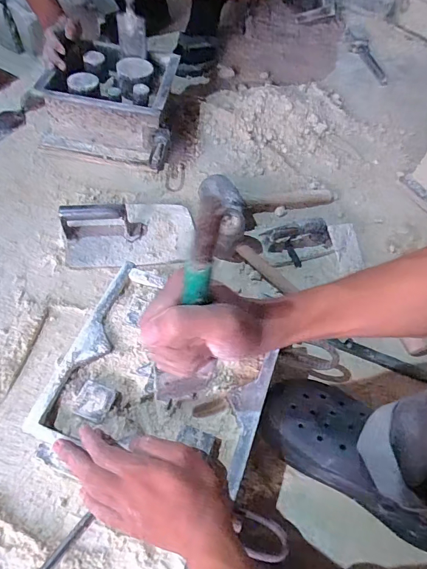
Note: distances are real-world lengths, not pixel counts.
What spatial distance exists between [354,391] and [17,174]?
28.72 inches

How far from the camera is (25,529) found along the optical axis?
45.2 centimetres

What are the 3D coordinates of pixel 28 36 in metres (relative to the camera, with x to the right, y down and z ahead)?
(-0.451, -0.606, 0.935)

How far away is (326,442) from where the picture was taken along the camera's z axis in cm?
46.5

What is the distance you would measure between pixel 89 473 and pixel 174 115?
75.4 centimetres

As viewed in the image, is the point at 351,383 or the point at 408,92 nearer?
the point at 351,383

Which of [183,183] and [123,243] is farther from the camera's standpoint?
[183,183]

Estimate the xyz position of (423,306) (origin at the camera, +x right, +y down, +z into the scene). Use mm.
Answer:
(166, 18, 304)

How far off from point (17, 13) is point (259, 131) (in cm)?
63.8

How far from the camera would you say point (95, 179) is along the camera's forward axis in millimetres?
755

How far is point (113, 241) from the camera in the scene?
679mm

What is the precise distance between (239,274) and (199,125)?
15.85 inches

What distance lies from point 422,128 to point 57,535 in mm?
1164

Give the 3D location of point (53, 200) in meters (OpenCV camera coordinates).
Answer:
(-0.303, -0.160, 0.726)

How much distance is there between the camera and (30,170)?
75.7cm

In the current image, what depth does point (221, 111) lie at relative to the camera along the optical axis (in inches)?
34.85

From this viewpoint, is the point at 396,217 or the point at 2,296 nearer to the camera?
the point at 2,296

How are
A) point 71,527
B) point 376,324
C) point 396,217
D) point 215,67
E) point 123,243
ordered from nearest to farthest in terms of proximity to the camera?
point 376,324 < point 71,527 < point 123,243 < point 396,217 < point 215,67

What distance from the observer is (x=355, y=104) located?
1.01 m

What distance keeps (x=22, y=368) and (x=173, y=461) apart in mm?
318

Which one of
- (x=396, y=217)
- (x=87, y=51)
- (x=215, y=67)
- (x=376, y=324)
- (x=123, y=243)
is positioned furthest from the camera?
(x=215, y=67)

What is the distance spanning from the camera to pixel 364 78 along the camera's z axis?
109.3 centimetres

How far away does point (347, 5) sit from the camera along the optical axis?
127.7 cm
